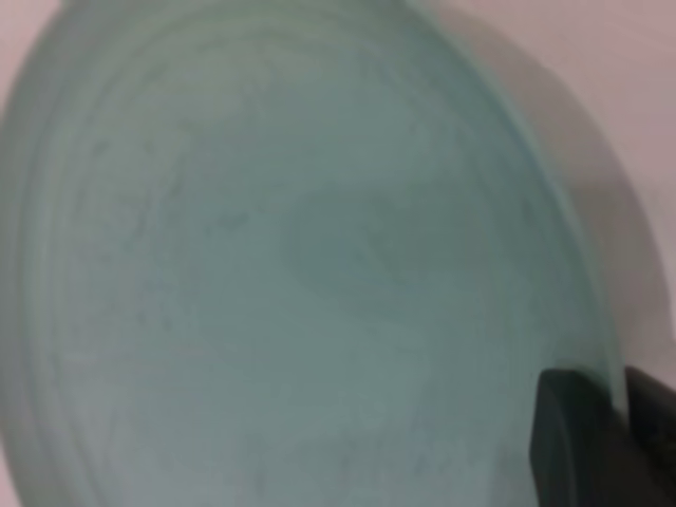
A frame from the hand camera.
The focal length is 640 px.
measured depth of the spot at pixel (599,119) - 15 cm
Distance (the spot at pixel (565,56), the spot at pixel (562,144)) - 2 cm
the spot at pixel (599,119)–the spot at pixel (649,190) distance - 2 cm
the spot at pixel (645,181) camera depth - 14 cm
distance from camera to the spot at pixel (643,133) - 14 cm
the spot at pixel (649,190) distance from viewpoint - 14 cm
